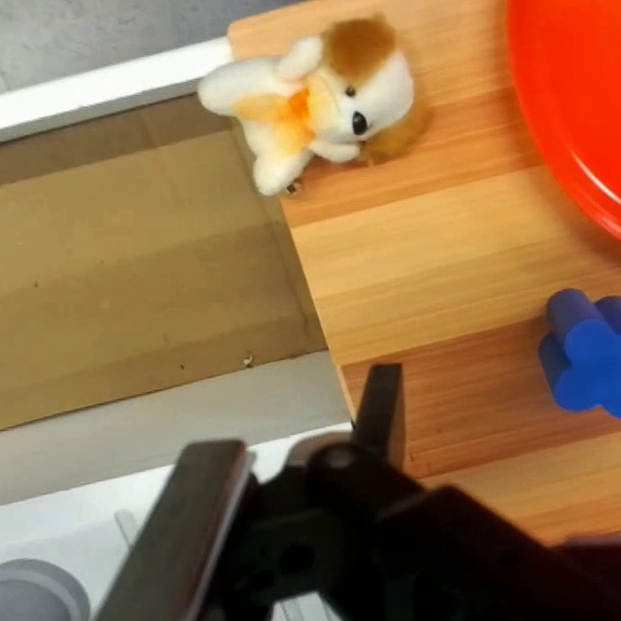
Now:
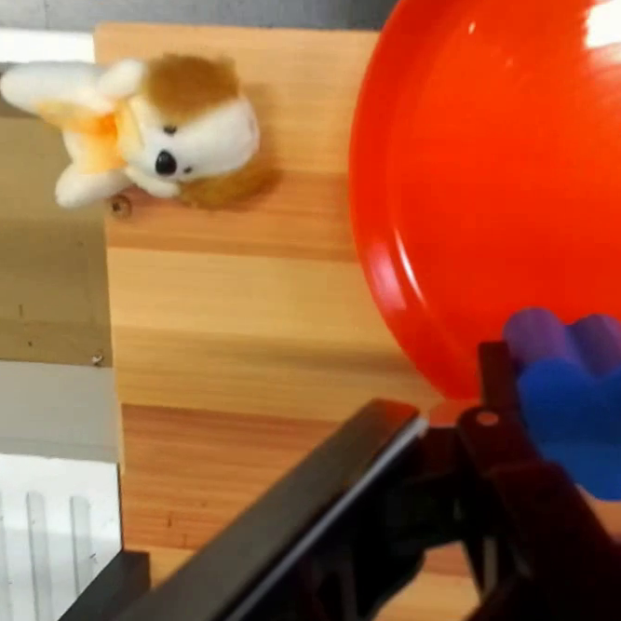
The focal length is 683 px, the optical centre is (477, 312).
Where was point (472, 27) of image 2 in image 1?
out of view
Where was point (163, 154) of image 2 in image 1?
[356, 115]
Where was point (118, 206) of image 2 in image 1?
[294, 187]
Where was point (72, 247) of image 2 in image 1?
[198, 263]
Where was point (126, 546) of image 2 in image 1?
hidden
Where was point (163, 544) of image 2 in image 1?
hidden
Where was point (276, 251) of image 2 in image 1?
[447, 184]
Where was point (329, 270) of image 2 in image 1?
[498, 185]
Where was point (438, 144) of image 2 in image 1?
[571, 38]
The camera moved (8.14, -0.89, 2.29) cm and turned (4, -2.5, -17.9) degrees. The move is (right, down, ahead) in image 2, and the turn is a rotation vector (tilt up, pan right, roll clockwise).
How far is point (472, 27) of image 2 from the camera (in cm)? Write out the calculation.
Match in image 1: out of view, so can't triangulate
Depth ~ 21.2 cm
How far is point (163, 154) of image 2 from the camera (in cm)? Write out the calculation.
Match in image 1: (356, 115)
Lens distortion: small
Corrected for the turn = (356, 115) rotated by (-4, 2.5, 17.9) degrees = (445, 144)
Parallax in x = 445 - 163 = 282 px
Pixels from centre = 445 - 477 = -32 px
Depth = (focal length * move right - pixels from centre * move ahead) / parallax = (683 * 8.14 - (-32) * 2.29) / 282 = (5559.62 - (-73.28)) / 282 = 5632.9 / 282 = 20.0 cm
